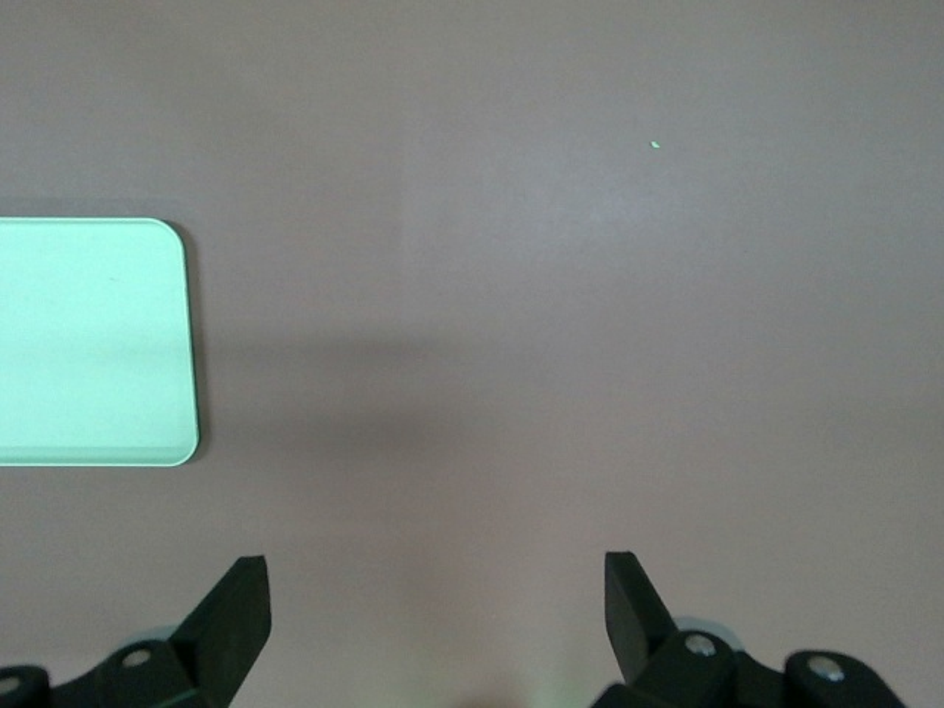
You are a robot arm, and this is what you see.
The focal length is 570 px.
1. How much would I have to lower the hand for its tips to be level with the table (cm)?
44.4 cm
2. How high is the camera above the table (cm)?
59.4 cm
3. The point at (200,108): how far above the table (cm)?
0.0 cm
